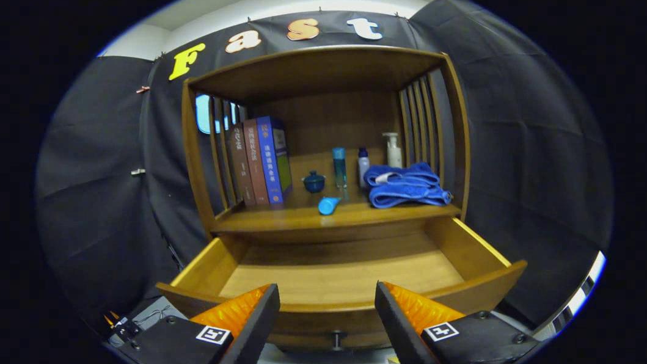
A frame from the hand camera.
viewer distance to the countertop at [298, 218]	0.408 metres
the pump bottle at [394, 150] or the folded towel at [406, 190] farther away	the pump bottle
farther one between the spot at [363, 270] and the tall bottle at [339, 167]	the tall bottle at [339, 167]
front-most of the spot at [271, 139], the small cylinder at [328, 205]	the small cylinder at [328, 205]
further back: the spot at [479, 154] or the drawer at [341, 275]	the spot at [479, 154]
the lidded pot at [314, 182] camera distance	0.575 metres
